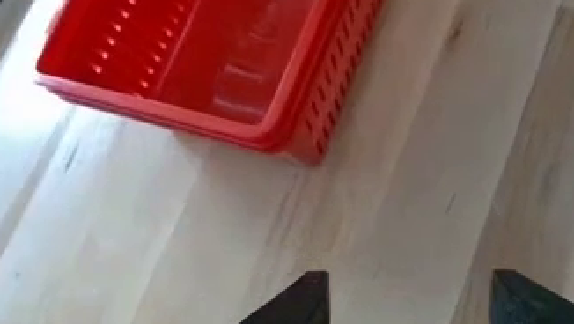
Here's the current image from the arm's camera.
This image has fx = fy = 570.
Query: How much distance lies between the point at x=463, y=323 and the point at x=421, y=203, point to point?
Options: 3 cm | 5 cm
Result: 5 cm
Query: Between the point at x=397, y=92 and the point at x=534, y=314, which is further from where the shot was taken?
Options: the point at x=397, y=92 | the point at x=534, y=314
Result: the point at x=397, y=92
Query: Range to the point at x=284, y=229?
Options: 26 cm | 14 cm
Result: 26 cm
